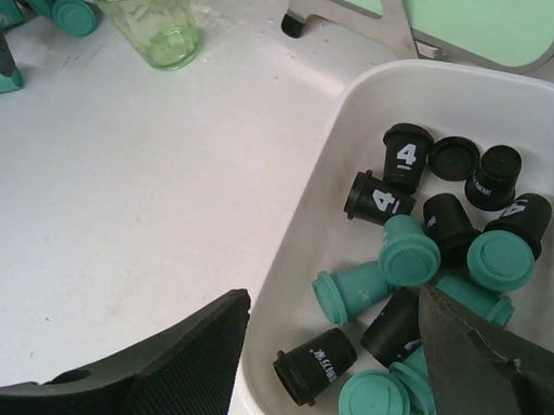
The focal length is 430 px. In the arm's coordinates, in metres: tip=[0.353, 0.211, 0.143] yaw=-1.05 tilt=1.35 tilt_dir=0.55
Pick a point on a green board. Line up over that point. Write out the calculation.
Green board: pixel (506, 25)
Where the gripper would land: (348, 363)
Error right in the image: about 0.109 m
Error up in the image: about 0.197 m
Image right, in the arm's axes = (cos(yaw), sin(yaw)) = (cos(-1.05), sin(-1.05)) = (0.498, -0.867)
Image up, in the arm's axes = (-sin(yaw), cos(yaw)) = (0.867, 0.498)
Move = error right * image right + error up * image up = 0.109 * (0.498, -0.867) + 0.197 * (0.867, 0.498) = (0.225, 0.004) m
New position = tip + move = (0.353, 0.211) + (0.225, 0.004) = (0.578, 0.215) m
Length of the move = sqrt(0.225^2 + 0.004^2) = 0.225 m
Lined up already (within 0.02 m)? 0.225 >= 0.02, so no
